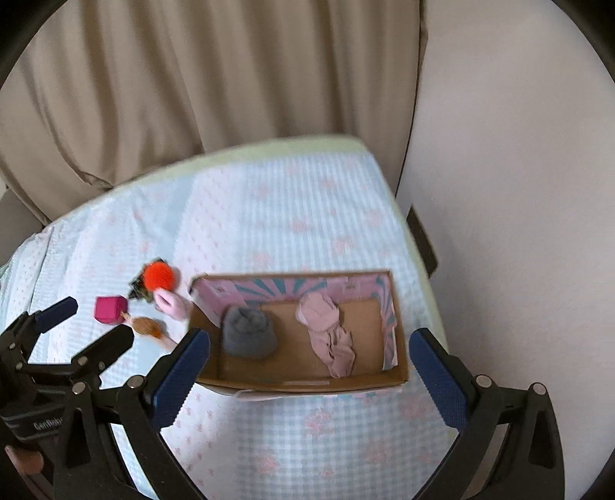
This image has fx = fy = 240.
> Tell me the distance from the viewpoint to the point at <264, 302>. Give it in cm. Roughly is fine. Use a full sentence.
The point at <264, 302> lies at roughly 40 cm from the camera.
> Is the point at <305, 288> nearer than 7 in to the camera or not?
no
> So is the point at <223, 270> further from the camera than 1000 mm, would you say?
no
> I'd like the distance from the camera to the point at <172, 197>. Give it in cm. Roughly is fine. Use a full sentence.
The z-distance from the camera to the point at <172, 197> is 59 cm.
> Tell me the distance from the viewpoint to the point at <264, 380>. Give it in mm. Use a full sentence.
The range from the camera to the point at <264, 380> is 337 mm.
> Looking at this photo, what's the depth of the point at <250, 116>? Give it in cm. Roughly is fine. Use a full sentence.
In this image, the depth of the point at <250, 116> is roughly 64 cm.
